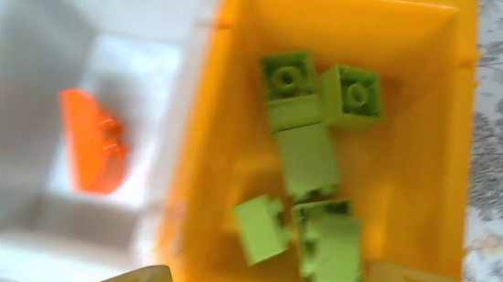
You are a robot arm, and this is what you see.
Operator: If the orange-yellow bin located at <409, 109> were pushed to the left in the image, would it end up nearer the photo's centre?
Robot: yes
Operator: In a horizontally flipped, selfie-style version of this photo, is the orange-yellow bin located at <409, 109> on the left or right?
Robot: left
